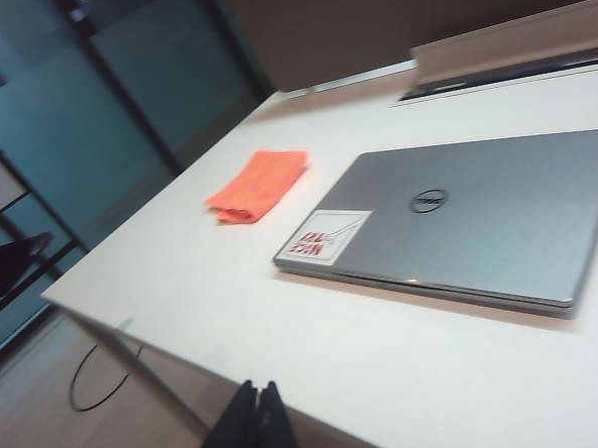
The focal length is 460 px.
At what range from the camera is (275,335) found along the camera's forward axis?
0.476 metres

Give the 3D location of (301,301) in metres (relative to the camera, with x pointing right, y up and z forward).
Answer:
(0.003, -0.084, 0.499)

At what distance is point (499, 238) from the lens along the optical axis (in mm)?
403

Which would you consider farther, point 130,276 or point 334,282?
point 130,276

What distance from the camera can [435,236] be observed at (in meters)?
0.445

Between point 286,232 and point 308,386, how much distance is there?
0.887 ft

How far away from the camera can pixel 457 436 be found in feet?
1.003

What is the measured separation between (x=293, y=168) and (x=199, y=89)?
3057 mm

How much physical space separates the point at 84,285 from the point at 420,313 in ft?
2.168

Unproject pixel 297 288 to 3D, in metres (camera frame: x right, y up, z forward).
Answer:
(-0.002, -0.073, 0.521)

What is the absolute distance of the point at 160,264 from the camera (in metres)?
0.750

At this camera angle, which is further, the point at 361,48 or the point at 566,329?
the point at 361,48

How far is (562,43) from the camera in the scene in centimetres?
68.1

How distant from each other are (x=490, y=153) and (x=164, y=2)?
134.38 inches

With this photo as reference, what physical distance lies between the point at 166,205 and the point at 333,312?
0.617 m

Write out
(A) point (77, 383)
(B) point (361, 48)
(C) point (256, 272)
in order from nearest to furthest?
1. (C) point (256, 272)
2. (B) point (361, 48)
3. (A) point (77, 383)

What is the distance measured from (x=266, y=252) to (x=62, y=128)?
2756 mm

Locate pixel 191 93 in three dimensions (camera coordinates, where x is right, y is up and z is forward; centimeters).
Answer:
(-82.1, 99.9, 351.9)

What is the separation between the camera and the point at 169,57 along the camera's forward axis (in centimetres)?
337.7

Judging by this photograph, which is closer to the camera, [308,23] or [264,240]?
[264,240]

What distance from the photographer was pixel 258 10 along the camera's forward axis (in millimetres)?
1020

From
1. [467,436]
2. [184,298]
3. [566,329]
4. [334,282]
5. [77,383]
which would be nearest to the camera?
[467,436]

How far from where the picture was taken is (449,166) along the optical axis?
1.739 feet
